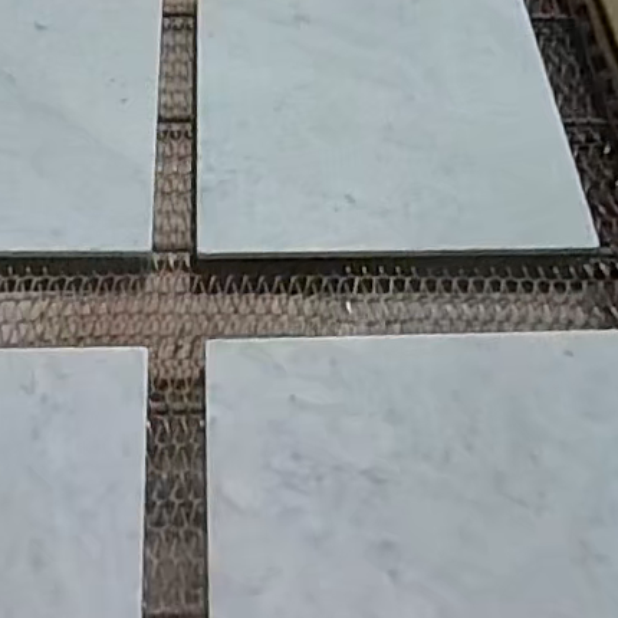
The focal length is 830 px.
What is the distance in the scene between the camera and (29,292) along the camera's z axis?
24.01 inches

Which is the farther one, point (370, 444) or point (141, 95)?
point (141, 95)

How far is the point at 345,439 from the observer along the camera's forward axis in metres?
0.574

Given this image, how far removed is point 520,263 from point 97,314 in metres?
0.322

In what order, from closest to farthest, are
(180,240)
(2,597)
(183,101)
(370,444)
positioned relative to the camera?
(2,597)
(370,444)
(180,240)
(183,101)

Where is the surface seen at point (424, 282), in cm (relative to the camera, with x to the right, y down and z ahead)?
(8.5, -2.2, 64.1)

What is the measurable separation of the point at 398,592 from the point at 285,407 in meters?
0.129

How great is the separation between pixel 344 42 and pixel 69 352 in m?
0.360

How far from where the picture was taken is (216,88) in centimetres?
67.3

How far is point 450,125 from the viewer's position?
2.251 feet

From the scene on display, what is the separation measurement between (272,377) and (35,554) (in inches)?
7.35

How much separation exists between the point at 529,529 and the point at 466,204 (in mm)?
238

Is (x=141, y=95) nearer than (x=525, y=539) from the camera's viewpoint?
No

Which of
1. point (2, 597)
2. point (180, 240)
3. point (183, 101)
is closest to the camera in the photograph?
point (2, 597)

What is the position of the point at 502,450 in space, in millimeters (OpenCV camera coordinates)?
(124, 89, 578)

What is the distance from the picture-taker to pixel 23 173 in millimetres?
627

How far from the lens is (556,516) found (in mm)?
565

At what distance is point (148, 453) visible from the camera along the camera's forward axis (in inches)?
22.40

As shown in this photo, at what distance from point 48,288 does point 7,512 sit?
0.164m

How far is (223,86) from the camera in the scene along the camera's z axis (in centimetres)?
67.2

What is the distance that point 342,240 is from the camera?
2.078 feet

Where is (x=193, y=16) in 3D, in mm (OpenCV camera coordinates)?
(-107, -273, 742)

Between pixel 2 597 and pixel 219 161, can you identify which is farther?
pixel 219 161
